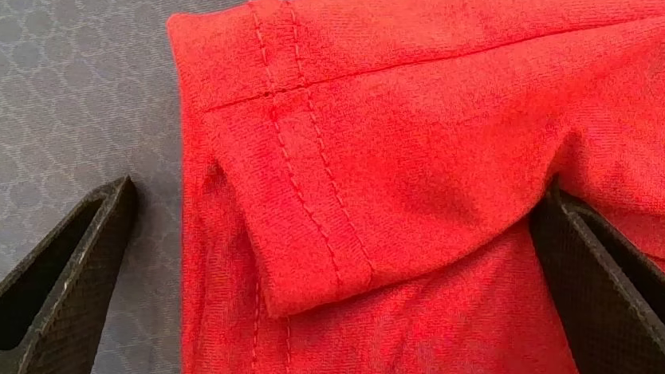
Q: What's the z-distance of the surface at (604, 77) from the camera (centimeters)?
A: 10.5 centimeters
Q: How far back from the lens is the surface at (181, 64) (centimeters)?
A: 9.8 centimeters
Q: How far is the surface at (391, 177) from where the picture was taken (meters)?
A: 0.099 meters
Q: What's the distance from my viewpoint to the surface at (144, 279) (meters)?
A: 0.113 meters
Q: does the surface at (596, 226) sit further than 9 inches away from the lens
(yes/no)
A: no
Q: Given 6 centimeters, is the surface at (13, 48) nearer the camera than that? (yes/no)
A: no
